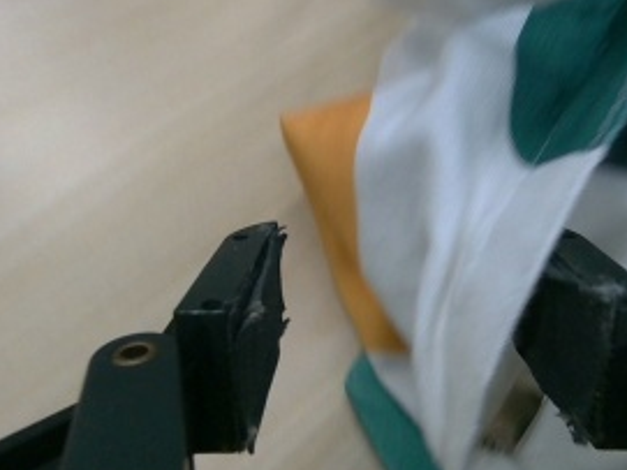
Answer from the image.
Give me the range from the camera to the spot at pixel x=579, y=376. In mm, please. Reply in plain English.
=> The spot at pixel x=579, y=376 has a depth from the camera of 73 millimetres.
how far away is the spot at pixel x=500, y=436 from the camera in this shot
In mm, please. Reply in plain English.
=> The depth of the spot at pixel x=500, y=436 is 140 millimetres.
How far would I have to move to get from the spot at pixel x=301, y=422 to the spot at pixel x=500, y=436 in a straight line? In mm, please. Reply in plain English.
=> A straight line from the spot at pixel x=301, y=422 to the spot at pixel x=500, y=436 would be 58 millimetres long.
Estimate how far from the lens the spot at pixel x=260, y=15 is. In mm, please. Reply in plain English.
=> The distance between the lens and the spot at pixel x=260, y=15 is 271 millimetres.
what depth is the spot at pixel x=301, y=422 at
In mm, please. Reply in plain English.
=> The spot at pixel x=301, y=422 appears at a camera distance of 149 millimetres.
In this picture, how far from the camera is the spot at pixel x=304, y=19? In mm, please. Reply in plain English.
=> The depth at the spot at pixel x=304, y=19 is 265 millimetres.
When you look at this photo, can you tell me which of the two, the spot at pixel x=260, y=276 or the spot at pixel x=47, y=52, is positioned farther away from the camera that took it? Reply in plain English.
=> Of the spot at pixel x=260, y=276 and the spot at pixel x=47, y=52, the one farther from the camera is the spot at pixel x=47, y=52.
